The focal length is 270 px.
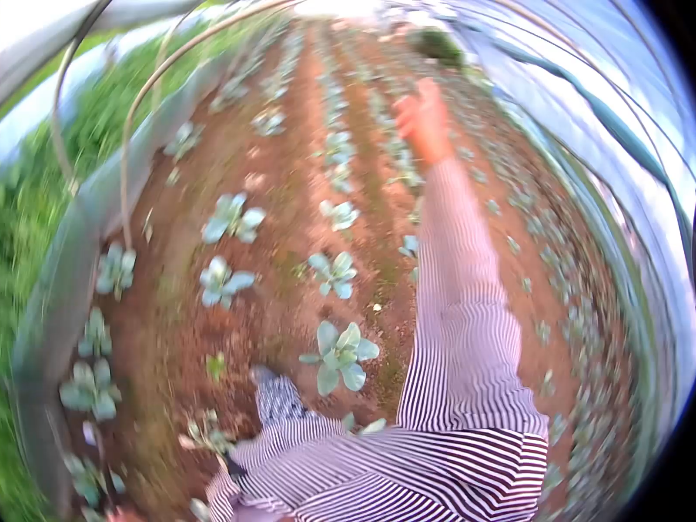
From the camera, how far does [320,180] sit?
6.058 feet

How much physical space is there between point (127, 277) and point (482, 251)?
1.420 m

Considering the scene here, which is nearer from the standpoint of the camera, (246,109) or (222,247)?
(222,247)

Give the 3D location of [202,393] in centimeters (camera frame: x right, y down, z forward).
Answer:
(-64.3, 63.0, 98.5)

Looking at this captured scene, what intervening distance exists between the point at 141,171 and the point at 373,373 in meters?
1.819

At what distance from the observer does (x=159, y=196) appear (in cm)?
136.1

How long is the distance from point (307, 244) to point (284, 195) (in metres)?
0.404

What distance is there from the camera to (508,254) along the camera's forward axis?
1.983m

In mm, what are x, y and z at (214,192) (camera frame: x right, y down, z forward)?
(-893, -467, 1599)

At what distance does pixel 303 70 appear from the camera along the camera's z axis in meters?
2.871

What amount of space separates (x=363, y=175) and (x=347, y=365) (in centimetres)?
154.4

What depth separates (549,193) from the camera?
2850mm

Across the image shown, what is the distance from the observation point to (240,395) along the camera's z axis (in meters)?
1.069

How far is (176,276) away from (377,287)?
1200 millimetres

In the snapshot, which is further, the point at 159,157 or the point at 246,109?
the point at 246,109

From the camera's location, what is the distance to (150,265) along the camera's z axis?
118.9cm

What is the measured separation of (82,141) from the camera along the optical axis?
85.8 cm

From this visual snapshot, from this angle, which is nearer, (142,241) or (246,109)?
(142,241)

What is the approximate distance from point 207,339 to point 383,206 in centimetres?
151.7

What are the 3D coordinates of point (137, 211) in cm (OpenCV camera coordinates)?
(-126.2, -29.0, 122.2)

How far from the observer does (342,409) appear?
1191 millimetres
